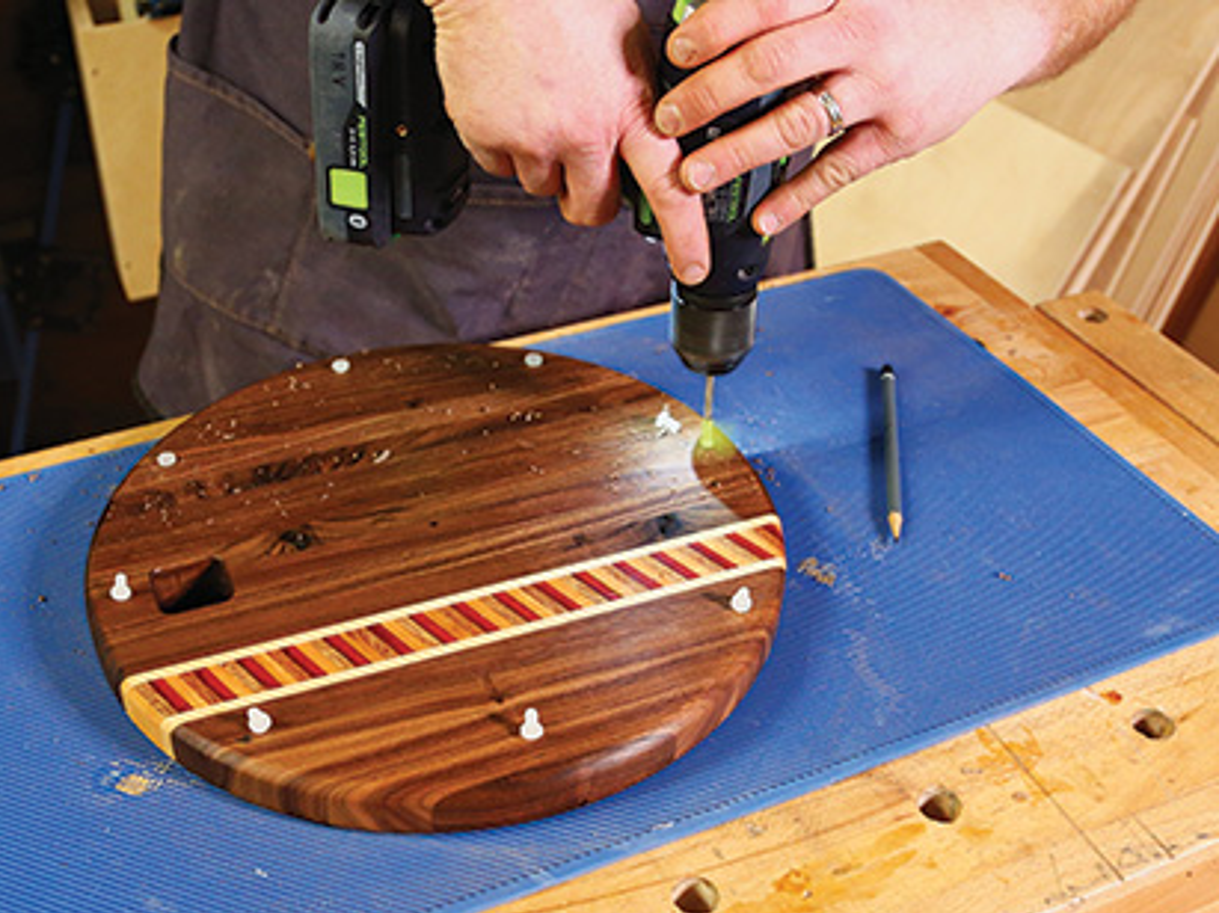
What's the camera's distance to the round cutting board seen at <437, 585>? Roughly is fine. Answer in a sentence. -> The z-distance from the camera to the round cutting board seen at <437, 585> is 109 centimetres.
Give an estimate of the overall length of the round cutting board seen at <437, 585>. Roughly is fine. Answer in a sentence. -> Measured along its longest side, the round cutting board seen at <437, 585> is about 37 centimetres.
